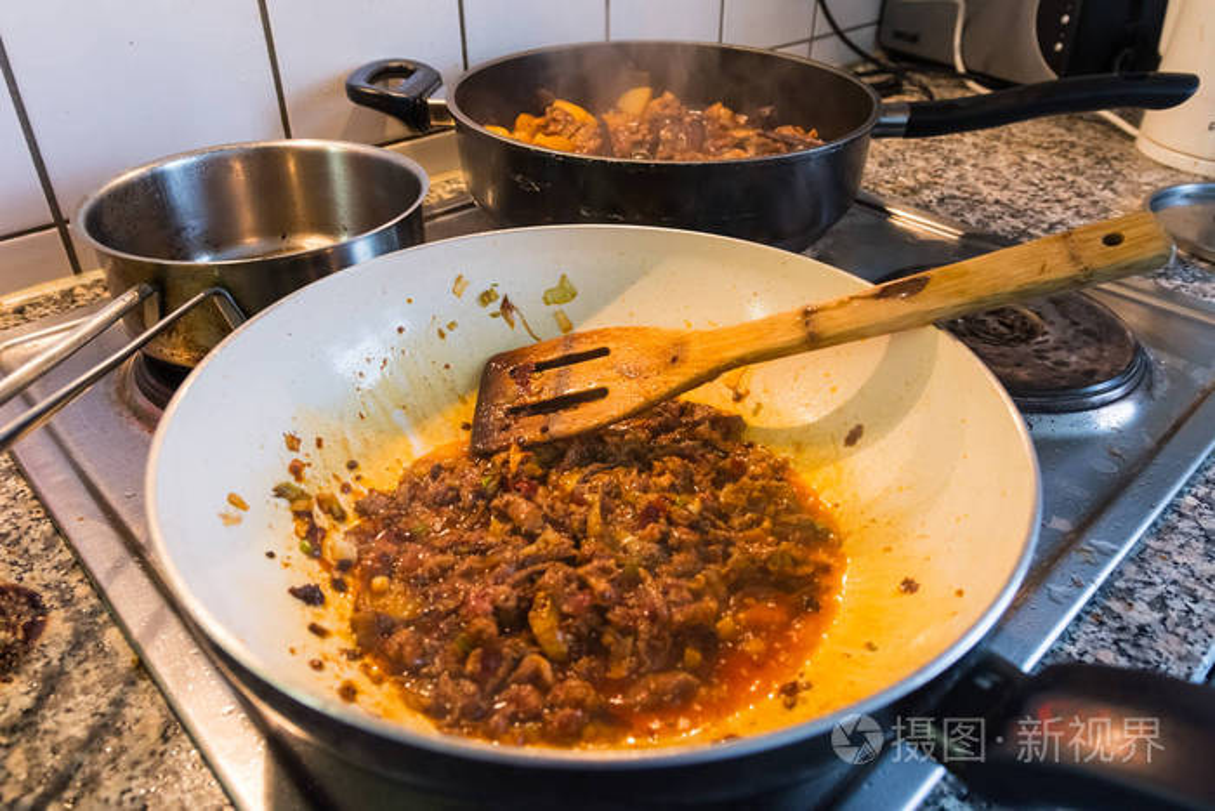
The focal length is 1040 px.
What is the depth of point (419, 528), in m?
0.400
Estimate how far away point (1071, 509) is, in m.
0.395
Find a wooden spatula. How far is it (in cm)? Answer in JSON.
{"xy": [696, 358], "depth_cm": 42.0}
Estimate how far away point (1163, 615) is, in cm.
35.8
